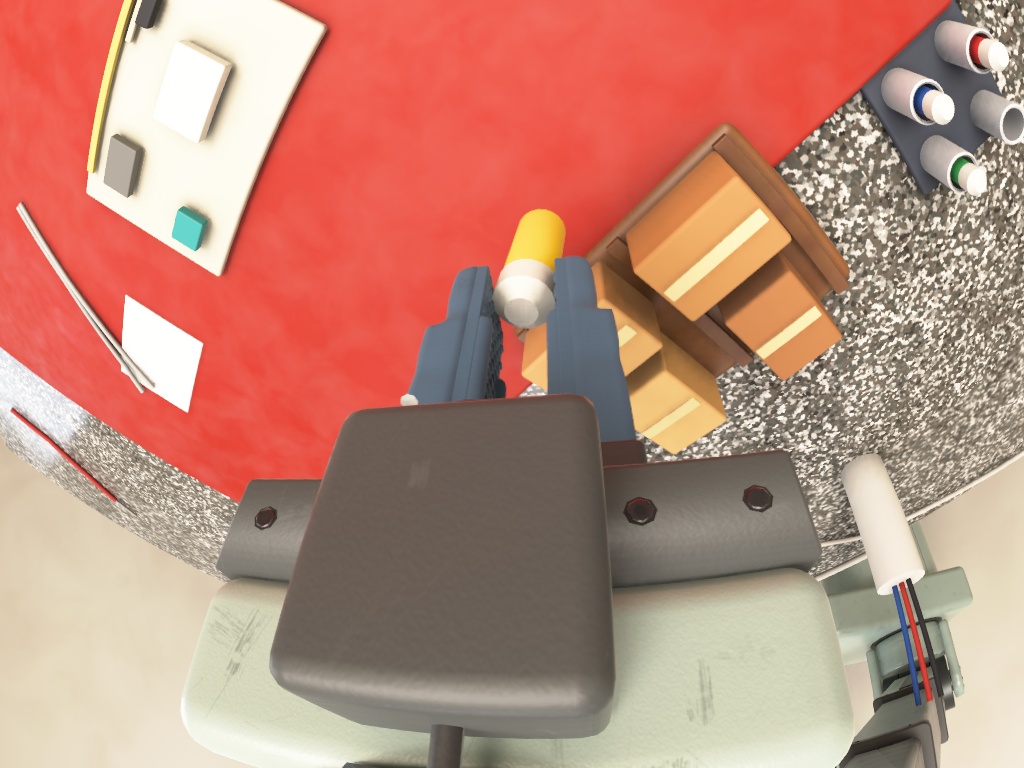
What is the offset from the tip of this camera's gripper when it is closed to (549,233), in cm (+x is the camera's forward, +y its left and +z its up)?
(0.8, -0.8, 2.4)

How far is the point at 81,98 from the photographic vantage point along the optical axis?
0.243 metres

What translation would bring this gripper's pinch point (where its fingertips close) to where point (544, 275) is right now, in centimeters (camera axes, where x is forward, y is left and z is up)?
(-1.2, -0.5, 0.5)

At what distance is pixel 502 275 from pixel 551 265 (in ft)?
0.055

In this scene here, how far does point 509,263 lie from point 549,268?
0.041ft

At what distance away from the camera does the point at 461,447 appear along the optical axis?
0.173ft

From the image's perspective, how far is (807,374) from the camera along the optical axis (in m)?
0.394

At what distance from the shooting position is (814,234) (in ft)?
0.944

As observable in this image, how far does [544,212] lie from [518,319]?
5.4 centimetres

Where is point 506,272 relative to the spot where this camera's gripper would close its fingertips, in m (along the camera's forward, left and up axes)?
(-0.010, 0.007, 0.006)

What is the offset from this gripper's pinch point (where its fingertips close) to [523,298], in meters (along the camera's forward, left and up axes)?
(-0.016, 0.002, -0.003)

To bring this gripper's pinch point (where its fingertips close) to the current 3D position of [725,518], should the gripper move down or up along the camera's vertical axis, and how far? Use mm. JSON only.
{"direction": "down", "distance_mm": 46}

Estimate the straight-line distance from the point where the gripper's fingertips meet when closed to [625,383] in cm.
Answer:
6.4

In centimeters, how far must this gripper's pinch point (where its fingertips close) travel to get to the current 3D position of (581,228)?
17.9

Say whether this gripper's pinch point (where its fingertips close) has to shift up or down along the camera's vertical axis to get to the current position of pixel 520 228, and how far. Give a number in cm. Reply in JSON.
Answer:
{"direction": "up", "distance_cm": 2.8}

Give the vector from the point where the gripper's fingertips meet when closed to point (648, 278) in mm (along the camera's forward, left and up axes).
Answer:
(118, -73, 33)

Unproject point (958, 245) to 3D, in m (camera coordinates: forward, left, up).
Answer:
(0.282, -0.367, 0.114)

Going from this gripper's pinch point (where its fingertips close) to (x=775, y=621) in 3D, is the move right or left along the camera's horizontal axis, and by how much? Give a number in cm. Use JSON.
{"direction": "right", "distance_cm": 2.8}

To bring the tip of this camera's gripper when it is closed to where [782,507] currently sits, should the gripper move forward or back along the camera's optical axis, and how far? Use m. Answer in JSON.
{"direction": "back", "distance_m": 0.093}

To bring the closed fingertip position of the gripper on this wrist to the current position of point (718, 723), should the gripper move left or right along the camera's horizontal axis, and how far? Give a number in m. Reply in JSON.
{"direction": "right", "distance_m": 0.018}
